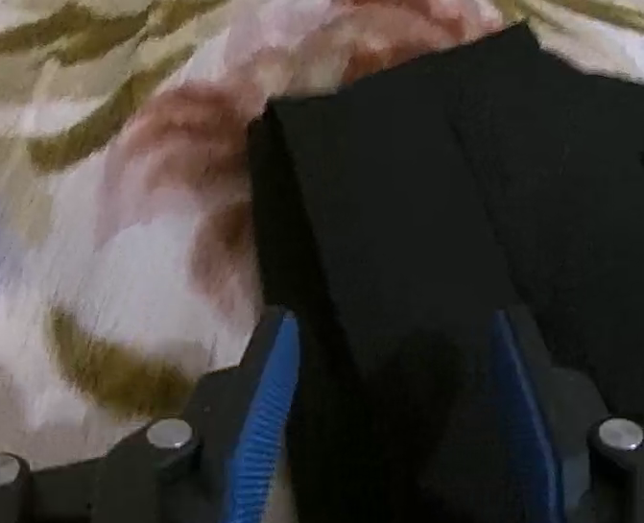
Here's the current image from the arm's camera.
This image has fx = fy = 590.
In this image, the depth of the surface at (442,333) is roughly 13 centimeters.
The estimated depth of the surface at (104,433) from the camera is 15 centimeters.
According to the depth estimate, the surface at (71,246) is 18 centimeters from the camera.
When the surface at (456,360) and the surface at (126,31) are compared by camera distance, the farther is the surface at (126,31).
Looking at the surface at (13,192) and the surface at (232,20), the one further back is the surface at (232,20).
